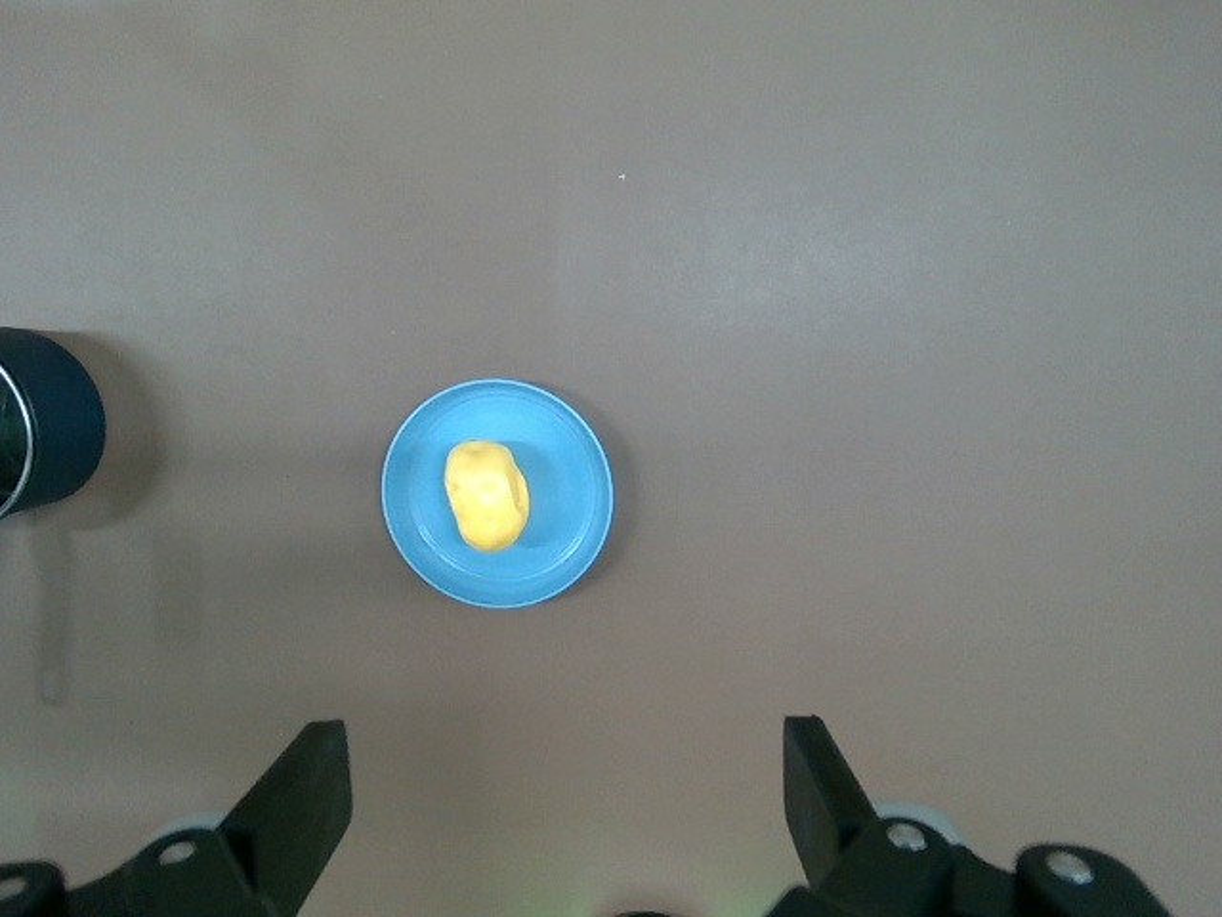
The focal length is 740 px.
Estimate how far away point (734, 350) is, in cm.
62.1
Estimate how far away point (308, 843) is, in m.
0.129
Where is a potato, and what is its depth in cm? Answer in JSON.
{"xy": [484, 497], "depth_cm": 59.6}
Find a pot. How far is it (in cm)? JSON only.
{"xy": [42, 444], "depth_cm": 57.9}
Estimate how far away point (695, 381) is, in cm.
62.6
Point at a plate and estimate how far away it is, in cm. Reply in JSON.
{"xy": [566, 533], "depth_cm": 64.3}
